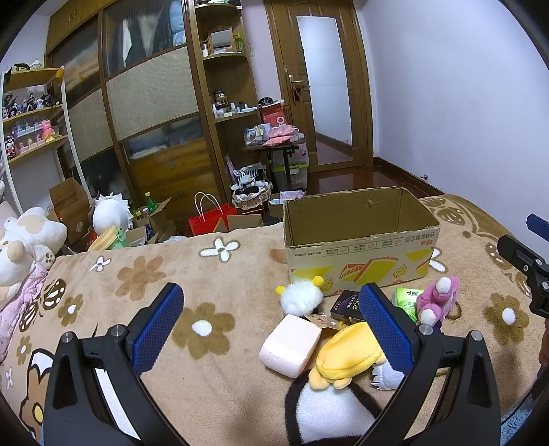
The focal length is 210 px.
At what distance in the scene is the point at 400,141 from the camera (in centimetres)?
155.2

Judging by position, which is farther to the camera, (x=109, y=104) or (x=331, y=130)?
(x=331, y=130)

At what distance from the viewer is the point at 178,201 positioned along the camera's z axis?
1.45 meters

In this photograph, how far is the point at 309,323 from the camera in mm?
237

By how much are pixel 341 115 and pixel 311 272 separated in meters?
2.00

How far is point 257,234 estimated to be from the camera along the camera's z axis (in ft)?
1.63

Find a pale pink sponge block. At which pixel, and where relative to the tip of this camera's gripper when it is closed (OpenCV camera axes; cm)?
(290, 345), offset (2.0, 9.5, 6.9)

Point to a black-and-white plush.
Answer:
(326, 412)

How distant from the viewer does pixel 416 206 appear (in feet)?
1.02

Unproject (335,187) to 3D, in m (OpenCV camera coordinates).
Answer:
(0.535, -0.309, 1.722)

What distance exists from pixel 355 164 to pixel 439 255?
6.411ft

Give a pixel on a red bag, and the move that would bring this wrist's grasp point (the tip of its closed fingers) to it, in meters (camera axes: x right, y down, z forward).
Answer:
[209,220], offset (-0.277, -0.054, 0.789)

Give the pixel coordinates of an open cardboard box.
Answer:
[360,247]

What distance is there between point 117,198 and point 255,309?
0.96 meters

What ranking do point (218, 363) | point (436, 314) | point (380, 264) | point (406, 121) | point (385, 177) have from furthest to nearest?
point (385, 177) → point (406, 121) → point (380, 264) → point (218, 363) → point (436, 314)

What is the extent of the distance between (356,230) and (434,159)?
140.0cm

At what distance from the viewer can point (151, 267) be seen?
1.466 ft

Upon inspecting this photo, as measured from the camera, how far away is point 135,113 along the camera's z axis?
102.5 centimetres

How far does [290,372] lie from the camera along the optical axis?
18.4cm

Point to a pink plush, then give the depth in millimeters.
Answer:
(437, 302), 178 millimeters

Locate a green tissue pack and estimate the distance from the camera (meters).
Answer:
[407, 298], 0.235 meters

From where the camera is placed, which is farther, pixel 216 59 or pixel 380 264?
pixel 216 59

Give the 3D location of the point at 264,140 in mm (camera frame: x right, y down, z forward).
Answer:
(-46, -519, 1235)
